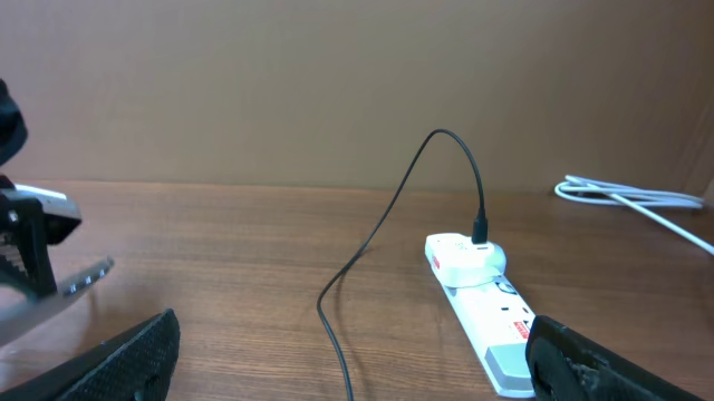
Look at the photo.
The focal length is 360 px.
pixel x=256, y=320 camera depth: 0.351 m
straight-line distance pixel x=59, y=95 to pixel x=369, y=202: 0.556 m
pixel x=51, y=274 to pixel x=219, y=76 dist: 0.411 m
